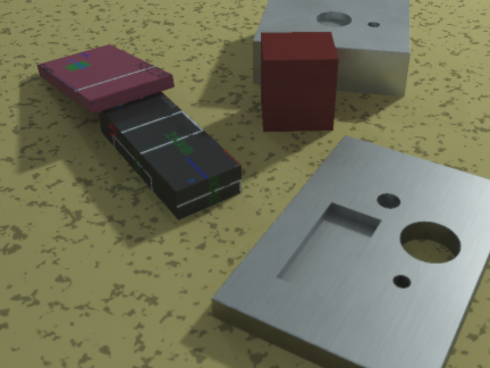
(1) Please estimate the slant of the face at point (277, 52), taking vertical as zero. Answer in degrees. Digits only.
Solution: 90
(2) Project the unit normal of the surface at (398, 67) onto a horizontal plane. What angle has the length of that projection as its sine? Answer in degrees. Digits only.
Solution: 90
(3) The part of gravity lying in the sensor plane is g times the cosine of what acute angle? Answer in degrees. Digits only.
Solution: 39
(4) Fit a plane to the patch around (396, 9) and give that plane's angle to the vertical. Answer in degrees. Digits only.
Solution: 90
